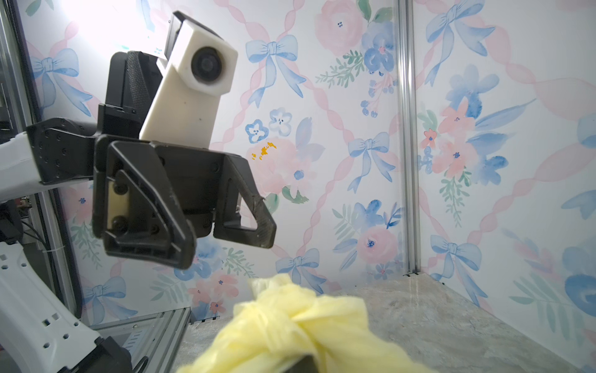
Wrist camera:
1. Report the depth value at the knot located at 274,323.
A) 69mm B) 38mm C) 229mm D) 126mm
A
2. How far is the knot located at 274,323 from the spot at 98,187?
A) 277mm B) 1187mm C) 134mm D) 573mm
C
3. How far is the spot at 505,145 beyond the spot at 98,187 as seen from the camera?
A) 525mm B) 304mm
B
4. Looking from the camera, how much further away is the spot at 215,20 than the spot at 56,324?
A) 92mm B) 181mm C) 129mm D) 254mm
D
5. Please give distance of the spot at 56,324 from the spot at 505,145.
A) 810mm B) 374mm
A
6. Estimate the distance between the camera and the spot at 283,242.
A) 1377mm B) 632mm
B
